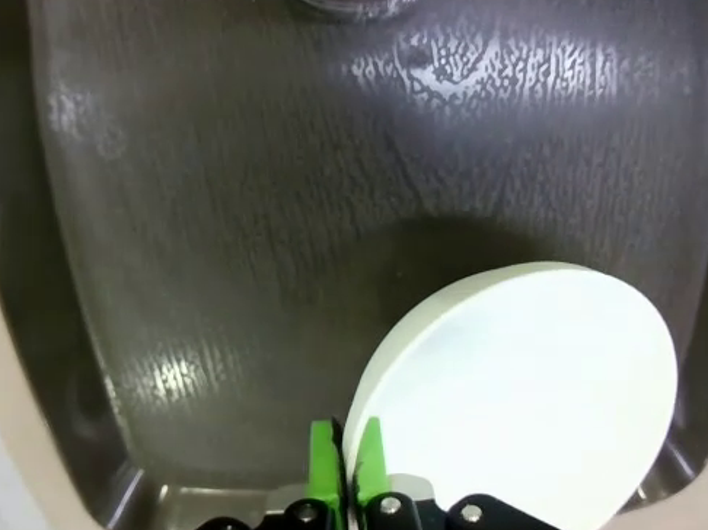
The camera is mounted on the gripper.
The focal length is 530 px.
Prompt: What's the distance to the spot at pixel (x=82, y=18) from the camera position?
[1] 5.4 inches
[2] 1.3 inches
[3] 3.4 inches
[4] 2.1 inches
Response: [1] 5.4 inches

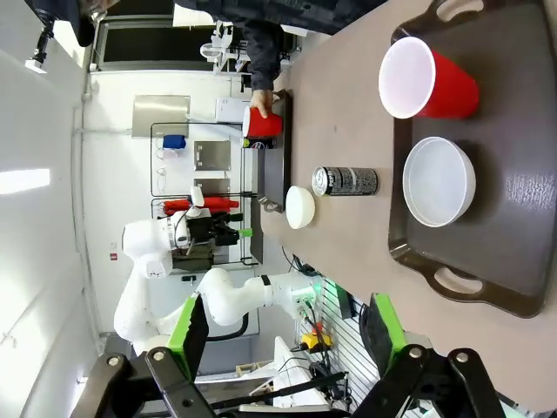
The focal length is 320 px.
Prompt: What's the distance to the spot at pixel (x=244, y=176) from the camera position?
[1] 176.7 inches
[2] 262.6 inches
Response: [1] 176.7 inches

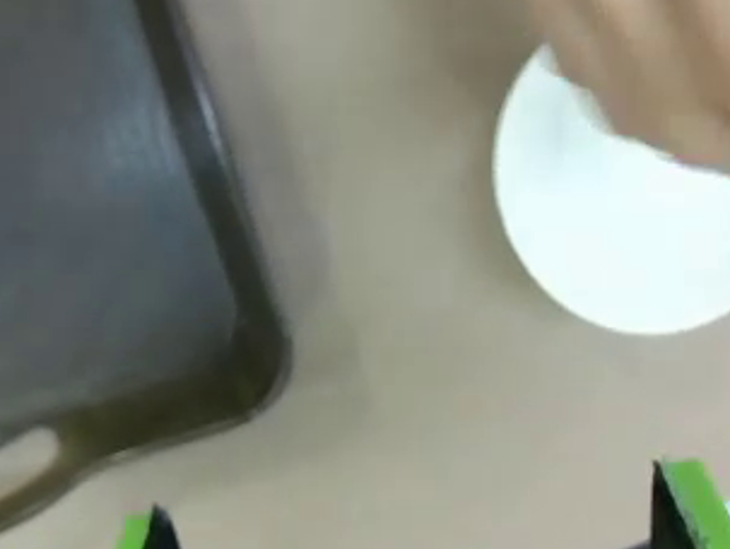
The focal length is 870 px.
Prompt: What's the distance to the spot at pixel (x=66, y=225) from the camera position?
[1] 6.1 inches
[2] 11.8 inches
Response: [2] 11.8 inches

